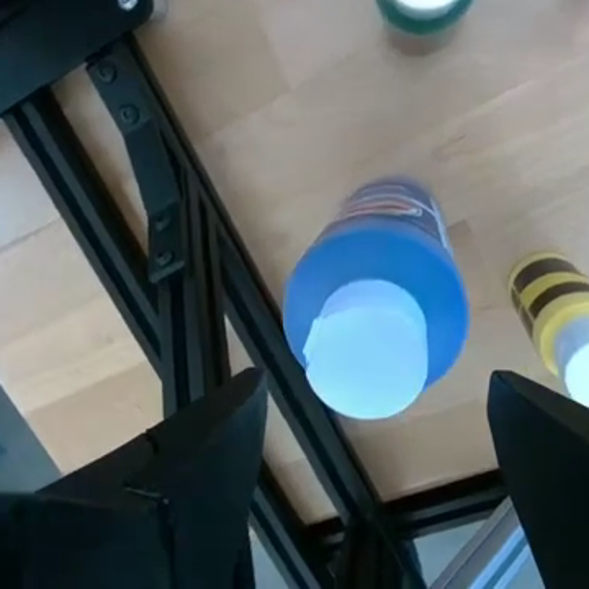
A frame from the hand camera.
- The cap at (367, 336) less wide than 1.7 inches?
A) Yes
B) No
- A) Yes
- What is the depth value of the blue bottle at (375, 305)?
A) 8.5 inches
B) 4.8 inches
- B) 4.8 inches
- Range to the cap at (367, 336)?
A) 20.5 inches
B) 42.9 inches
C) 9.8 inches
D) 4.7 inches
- D) 4.7 inches
